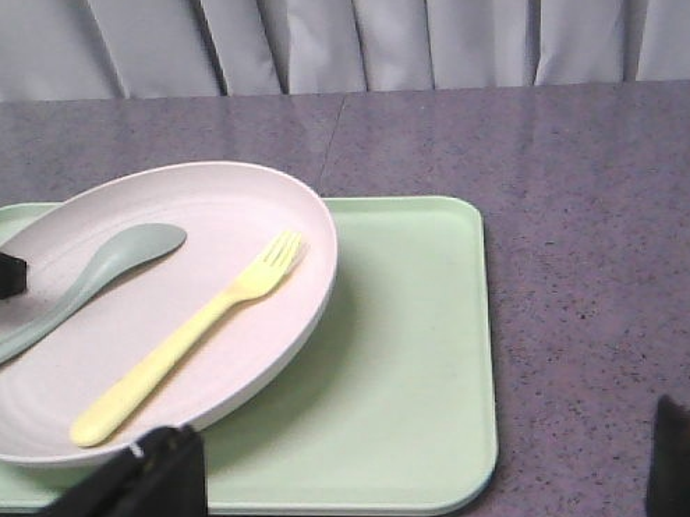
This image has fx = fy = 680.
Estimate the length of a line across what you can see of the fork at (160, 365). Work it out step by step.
Real size ≈ 17.8 cm
Edge pixels: (75, 444), (300, 239)
Size in the image = sqrt((300 - 75)^2 + (444 - 239)^2) = 304 px
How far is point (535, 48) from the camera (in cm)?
68.5
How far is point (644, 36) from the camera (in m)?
0.664
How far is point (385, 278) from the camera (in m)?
0.445
